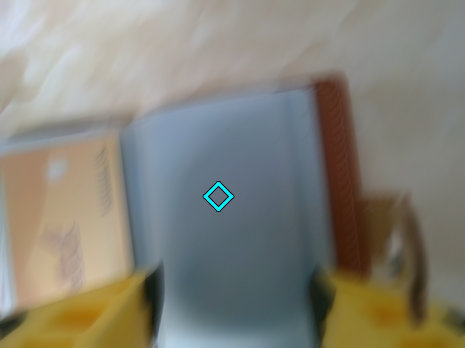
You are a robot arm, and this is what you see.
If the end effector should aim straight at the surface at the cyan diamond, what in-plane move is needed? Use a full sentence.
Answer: Relative to where the gripper currently aims, the surface at the cyan diamond lies 1 centimeter to the left and 2 centimeters up.
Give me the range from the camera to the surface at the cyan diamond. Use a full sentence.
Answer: The surface at the cyan diamond sits 10 centimeters from the camera.
